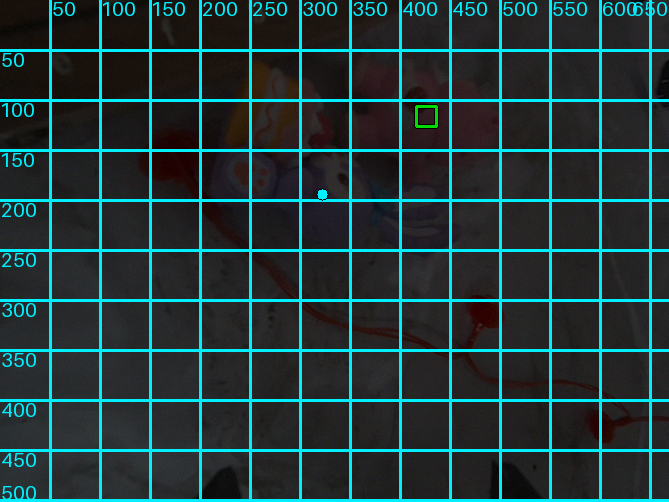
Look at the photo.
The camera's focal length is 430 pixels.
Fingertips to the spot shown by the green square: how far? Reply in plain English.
Distance is 11.8 centimetres.

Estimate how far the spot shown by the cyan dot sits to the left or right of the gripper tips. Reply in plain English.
For the spot shown by the cyan dot: 1.5 centimetres left.

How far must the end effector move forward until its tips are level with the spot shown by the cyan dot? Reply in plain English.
About 6.6 centimetres.

